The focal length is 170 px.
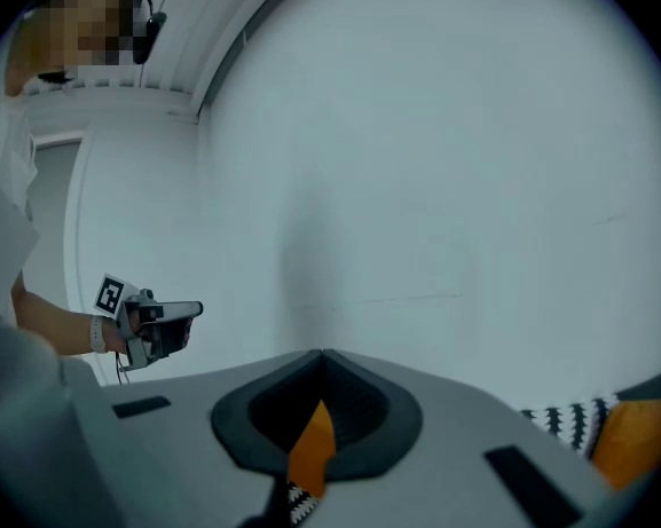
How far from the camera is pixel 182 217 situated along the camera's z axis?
98.8cm

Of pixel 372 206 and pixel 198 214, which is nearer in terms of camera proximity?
pixel 372 206

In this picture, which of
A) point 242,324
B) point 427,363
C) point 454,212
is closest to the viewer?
point 454,212

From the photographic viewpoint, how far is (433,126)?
26.6 centimetres

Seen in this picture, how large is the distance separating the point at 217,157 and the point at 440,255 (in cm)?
136.8

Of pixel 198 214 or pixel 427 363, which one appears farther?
pixel 198 214

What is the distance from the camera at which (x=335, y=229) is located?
18.04 inches

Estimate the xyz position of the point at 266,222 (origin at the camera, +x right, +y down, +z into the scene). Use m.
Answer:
(-0.252, -0.164, 0.651)

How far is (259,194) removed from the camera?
661mm

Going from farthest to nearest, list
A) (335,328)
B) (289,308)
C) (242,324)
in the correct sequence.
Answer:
(242,324), (289,308), (335,328)

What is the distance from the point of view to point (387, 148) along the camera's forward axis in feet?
1.102

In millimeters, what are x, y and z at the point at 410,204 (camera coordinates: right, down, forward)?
(164, -122, 331)

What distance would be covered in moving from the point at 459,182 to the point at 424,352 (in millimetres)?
358

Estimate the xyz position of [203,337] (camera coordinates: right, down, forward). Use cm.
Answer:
(-84.8, 48.9, 94.6)

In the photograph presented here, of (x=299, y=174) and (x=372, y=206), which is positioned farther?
(x=299, y=174)

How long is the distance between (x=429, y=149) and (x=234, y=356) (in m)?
1.461

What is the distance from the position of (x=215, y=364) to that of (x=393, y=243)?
1.316 metres

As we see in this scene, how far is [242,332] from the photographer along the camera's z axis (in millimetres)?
918

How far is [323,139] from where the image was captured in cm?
43.4

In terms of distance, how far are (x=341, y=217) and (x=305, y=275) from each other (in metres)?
0.224

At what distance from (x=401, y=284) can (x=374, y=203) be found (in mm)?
193

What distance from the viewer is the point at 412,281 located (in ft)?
1.150

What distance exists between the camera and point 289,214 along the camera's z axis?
563 mm
